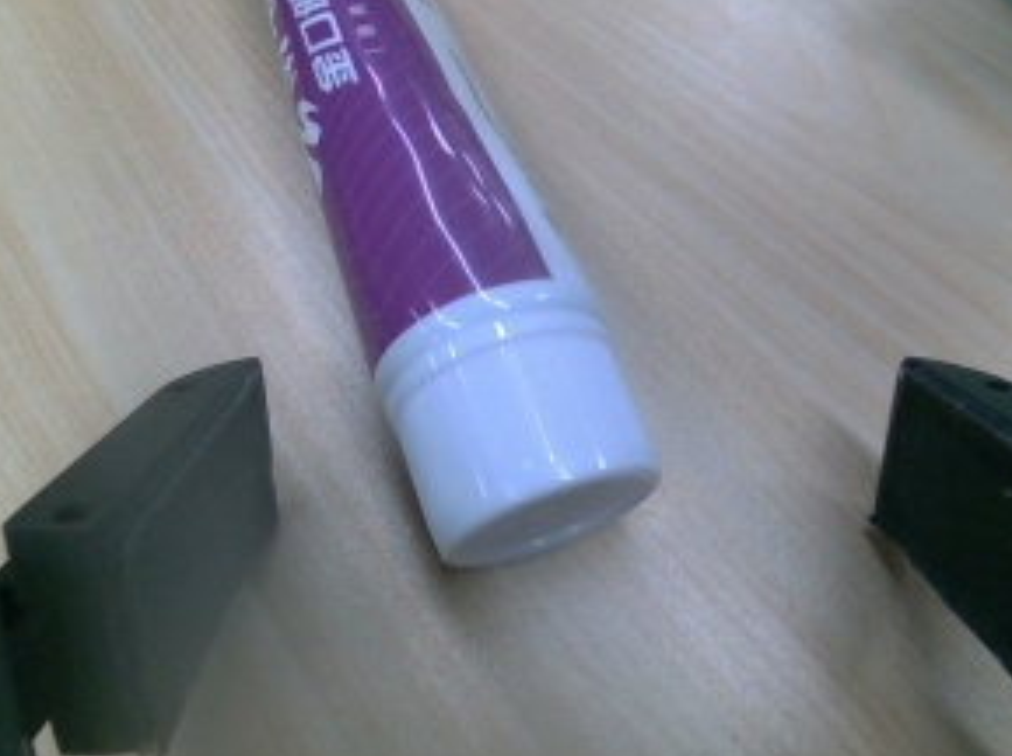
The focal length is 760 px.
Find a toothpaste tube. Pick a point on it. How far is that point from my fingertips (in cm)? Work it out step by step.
Where the fingertips would meet: at (566, 400), depth ≈ 11.2 cm
Toothpaste tube: at (530, 460), depth ≈ 7.6 cm
Forward = object depth - fingertip depth = 7.6 - 11.2 = -3.6 cm
Right of the fingertips ≈ -0.6 cm
Down from the fingertips ≈ 0.4 cm
Distance = √(forward² + right² + down²) = √((-3.6)² + (-0.6)² + 0.4²) = 3.7 cm
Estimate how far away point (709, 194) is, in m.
0.128
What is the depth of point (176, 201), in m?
0.128
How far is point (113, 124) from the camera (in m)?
0.137
